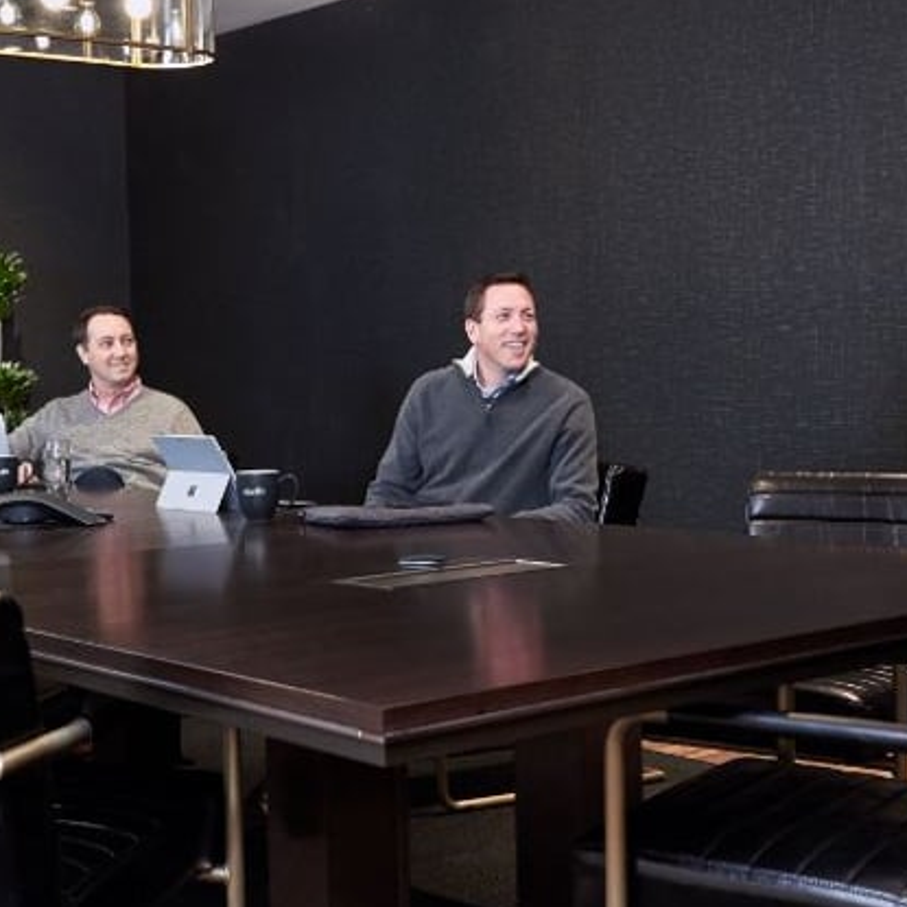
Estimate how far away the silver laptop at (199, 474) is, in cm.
400.4
